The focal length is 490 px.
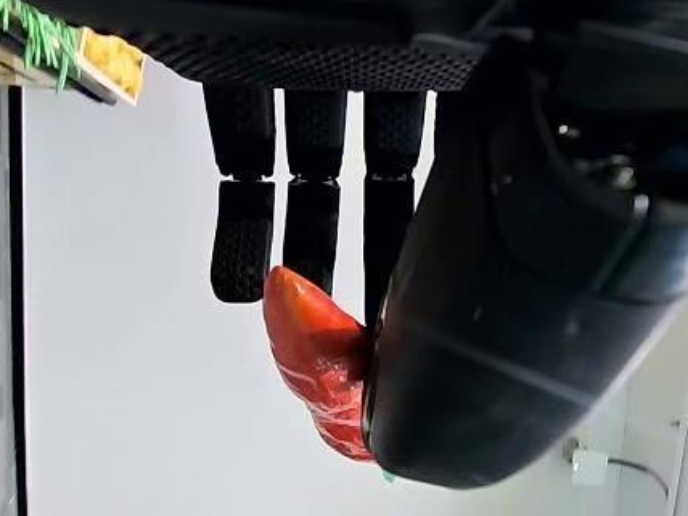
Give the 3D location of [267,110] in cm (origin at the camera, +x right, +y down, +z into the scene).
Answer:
(-2.1, -4.1, 13.4)

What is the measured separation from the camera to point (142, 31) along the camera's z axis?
60 millimetres

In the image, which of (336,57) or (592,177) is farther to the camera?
(336,57)

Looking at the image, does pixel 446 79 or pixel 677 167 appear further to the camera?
pixel 446 79

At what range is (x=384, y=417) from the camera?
0.08 meters

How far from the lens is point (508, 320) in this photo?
2.35 inches

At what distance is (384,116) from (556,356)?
0.289 feet

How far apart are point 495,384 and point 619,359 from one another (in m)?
0.02

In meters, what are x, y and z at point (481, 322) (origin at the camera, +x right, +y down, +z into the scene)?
(0.018, 0.008, 0.061)

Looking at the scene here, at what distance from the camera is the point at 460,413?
70 mm

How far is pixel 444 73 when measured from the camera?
0.07 meters

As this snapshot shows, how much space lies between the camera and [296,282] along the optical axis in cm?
9.7

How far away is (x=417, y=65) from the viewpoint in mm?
72

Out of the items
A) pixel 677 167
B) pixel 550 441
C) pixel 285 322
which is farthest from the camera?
pixel 285 322

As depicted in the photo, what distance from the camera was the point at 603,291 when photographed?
54mm

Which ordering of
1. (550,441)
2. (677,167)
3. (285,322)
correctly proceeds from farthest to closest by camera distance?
(285,322) → (550,441) → (677,167)

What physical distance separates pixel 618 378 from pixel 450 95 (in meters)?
0.05

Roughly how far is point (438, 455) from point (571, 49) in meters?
0.06

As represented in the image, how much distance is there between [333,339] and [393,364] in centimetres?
2.0

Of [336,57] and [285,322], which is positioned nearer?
[336,57]

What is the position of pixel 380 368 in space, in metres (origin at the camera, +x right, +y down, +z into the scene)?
(0.006, 0.018, 0.080)

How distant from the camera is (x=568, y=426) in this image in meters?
0.07

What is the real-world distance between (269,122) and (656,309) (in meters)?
0.11
